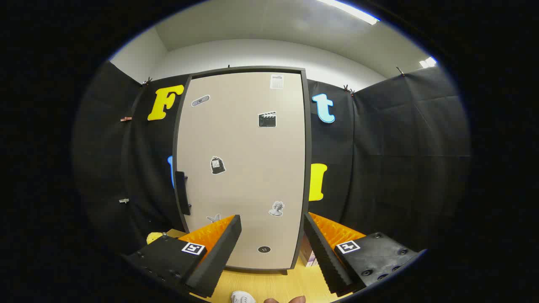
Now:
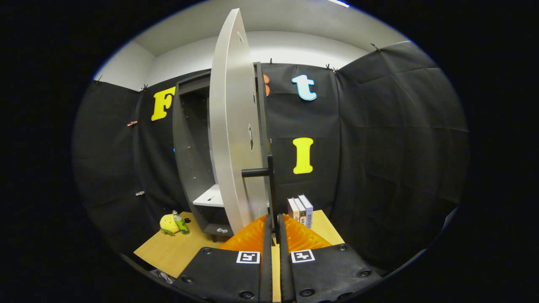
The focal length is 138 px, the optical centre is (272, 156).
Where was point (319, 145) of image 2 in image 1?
[332, 172]
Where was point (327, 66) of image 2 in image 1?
[345, 87]
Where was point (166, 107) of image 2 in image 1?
[166, 107]
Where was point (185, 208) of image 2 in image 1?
[176, 225]
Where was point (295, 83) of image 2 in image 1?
[315, 103]
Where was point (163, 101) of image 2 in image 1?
[164, 99]
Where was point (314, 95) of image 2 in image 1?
[332, 117]
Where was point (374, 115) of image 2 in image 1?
[390, 144]
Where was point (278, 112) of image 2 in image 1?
hidden
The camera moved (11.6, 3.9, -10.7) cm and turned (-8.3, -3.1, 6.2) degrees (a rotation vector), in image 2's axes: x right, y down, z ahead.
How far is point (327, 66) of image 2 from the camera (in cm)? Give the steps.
In image 1: (345, 87)
Lens distortion: too large to triangulate
Estimated depth ~ 89.3 cm
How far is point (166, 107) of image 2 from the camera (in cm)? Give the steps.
In image 1: (166, 107)
Lens distortion: too large to triangulate
Estimated depth ~ 83.9 cm
